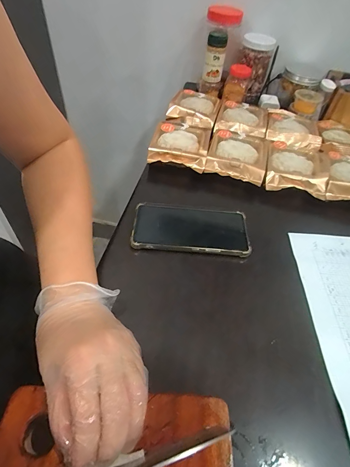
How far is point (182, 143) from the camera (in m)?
0.488
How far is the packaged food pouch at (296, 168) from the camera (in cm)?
47.4
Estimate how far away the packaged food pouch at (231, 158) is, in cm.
49.2
